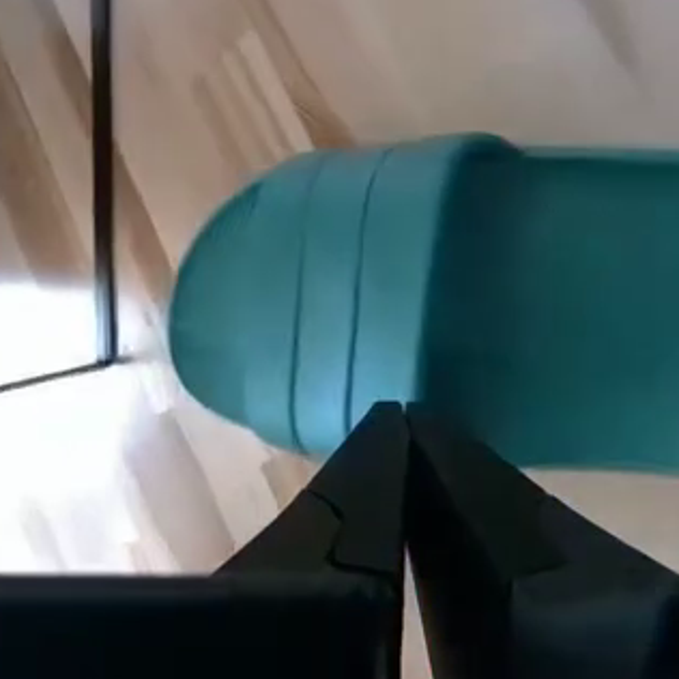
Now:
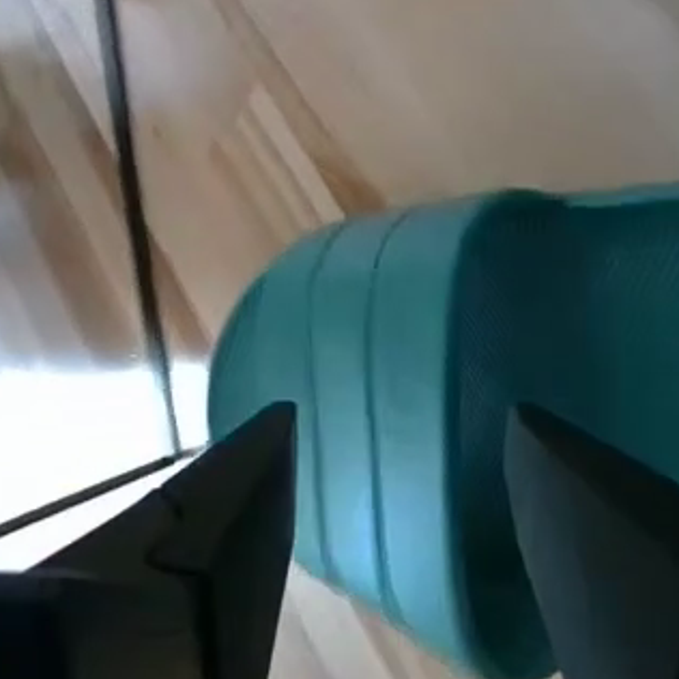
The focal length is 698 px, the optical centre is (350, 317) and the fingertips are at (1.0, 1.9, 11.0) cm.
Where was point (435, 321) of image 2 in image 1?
[422, 235]
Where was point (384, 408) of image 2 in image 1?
[367, 306]
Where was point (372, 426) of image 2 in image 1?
[355, 320]
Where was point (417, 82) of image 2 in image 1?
[396, 47]
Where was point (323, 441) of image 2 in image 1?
[302, 333]
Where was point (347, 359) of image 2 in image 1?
[337, 264]
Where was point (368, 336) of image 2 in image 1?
[361, 244]
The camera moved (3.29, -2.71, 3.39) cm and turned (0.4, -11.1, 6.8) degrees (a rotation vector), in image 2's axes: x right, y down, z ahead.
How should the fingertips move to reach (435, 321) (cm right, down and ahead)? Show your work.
In image 1: (422, 235)
Lens distortion: small
Without the rotation = (422, 235) rotated by (-0.4, 11.1, -6.8) degrees = (552, 220)
Shift in x = 552 - 435 = 117 px
Pixels from centre = 552 - 350 = 202 px
Depth = (focal length * move right - pixels from centre * move ahead) / shift = (698 * 3.29 - 202 * 3.39) / 117 = (2296.42 - 684.78) / 117 = 1611.64 / 117 = 13.8 cm
Right of the camera = (x - centre x) * depth / focal length = (435 - 350) * 13.8 / 698 = 1.7 cm
Down from the camera = (y - centre y) * depth / focal length = (321 - 317) * 13.8 / 698 = 0.1 cm
Offset = (right, down, depth) - fingertips = (1.7, 0.1, 13.8) - (1.0, 1.9, 11.0) = (0.7, -1.8, 2.8) cm
Between the fingers? no
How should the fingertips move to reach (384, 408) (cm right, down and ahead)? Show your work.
In image 1: (367, 306)
Lens distortion: small
Without the rotation = (367, 306) rotated by (-0.4, 11.1, -6.8) degrees = (503, 301)
Shift in x = 503 - 384 = 119 px
Pixels from centre = 503 - 350 = 153 px
Depth = (focal length * move right - pixels from centre * move ahead) / shift = (698 * 3.29 - 153 * 3.39) / 119 = (2296.42 - 518.67) / 119 = 1777.75 / 119 = 14.9 cm
Right of the camera = (x - centre x) * depth / focal length = (384 - 350) * 14.9 / 698 = 0.7 cm
Down from the camera = (y - centre y) * depth / focal length = (408 - 317) * 14.9 / 698 = 1.9 cm
Offset = (right, down, depth) - fingertips = (0.7, 1.9, 14.9) - (1.0, 1.9, 11.0) = (-0.3, 0.0, 3.9) cm
Between the fingers? no
